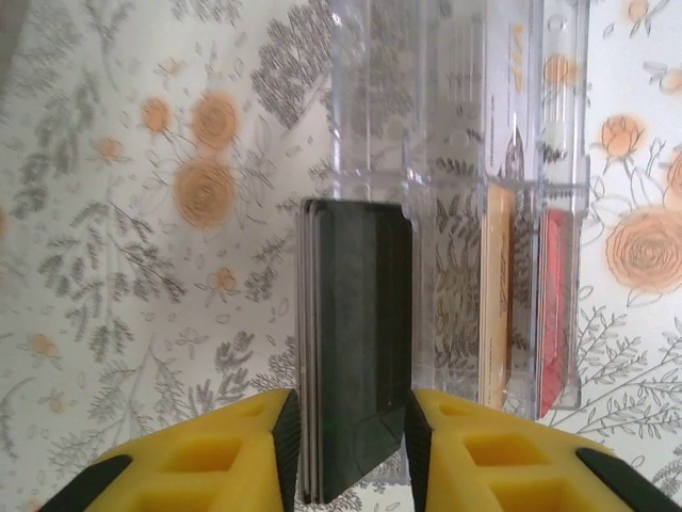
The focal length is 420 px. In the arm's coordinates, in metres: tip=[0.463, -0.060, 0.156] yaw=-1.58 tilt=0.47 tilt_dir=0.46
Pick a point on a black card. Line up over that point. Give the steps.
Black card: at (357, 321)
Where the gripper would land: (377, 364)
Gap right in the picture ≈ -0.005 m
Gap up in the picture ≈ 0.014 m
Picture right, in the arm's axes = (cos(yaw), sin(yaw)) = (cos(-1.58), sin(-1.58)) = (-0.009, -1.000)
Picture up, in the arm's axes = (-sin(yaw), cos(yaw)) = (1.000, -0.009)
Move = gap right · picture right + gap up · picture up = -0.005 · (-0.009, -1.000) + 0.014 · (1.000, -0.009) = (0.014, 0.005) m
Goal = tip + move = (0.463, -0.060) + (0.014, 0.005) = (0.477, -0.055) m
Distance to move = √(0.014² + 0.005²) = 0.015 m
Lined up already (within 0.02 m)? 0.015 < 0.02, so yes
